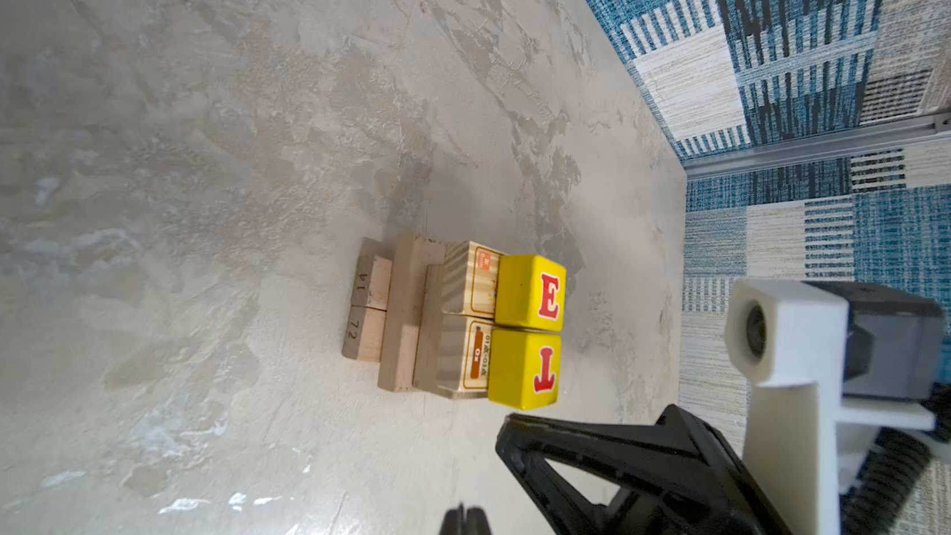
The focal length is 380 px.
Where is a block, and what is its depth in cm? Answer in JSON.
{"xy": [530, 296], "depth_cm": 16.1}
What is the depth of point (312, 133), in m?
0.185
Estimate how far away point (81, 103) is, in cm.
12.6
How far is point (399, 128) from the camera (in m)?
0.225
